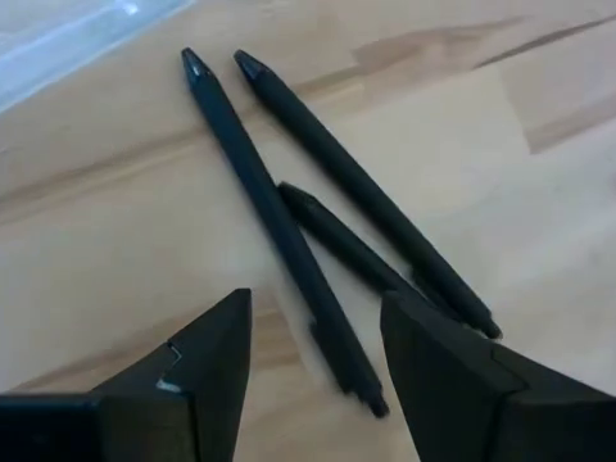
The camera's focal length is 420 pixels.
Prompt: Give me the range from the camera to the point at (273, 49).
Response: ~181 millimeters

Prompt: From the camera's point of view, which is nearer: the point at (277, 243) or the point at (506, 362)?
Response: the point at (506, 362)

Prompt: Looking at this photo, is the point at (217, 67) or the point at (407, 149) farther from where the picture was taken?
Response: the point at (407, 149)

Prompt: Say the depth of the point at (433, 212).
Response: ~206 millimeters

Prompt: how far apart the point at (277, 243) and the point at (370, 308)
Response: ~52 millimeters

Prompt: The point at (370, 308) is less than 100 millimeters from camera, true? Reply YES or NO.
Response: NO

